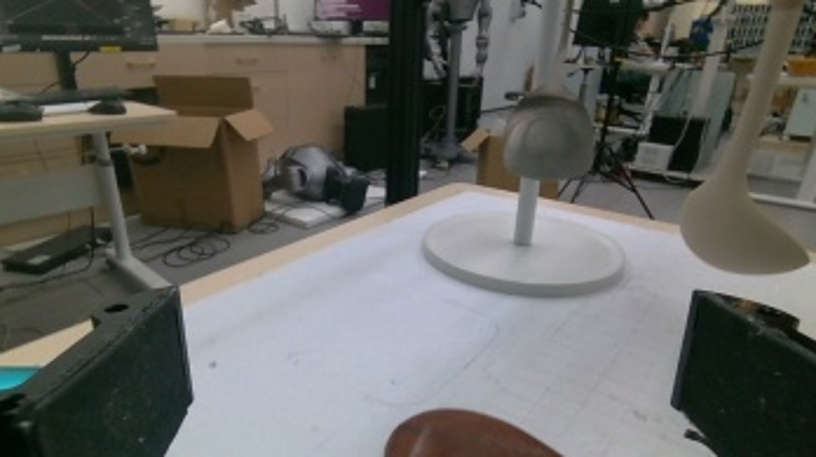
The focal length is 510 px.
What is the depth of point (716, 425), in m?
0.084
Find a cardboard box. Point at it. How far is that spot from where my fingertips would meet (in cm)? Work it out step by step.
Where the fingertips would meet: pixel (423, 314), depth ~ 11.4 cm
Cardboard box: pixel (198, 172), depth ~ 222.9 cm
Forward = object depth - fingertip depth = 222.9 - 11.4 = 211.5 cm
Right of the fingertips ~ -80.9 cm
Down from the fingertips ~ -48.4 cm
Distance = sqrt(forward**2 + right**2 + down**2) = sqrt(211.5**2 + (-80.9)**2 + (-48.4)**2) = 231.6 cm
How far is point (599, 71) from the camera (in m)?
3.974
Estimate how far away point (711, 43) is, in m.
3.529
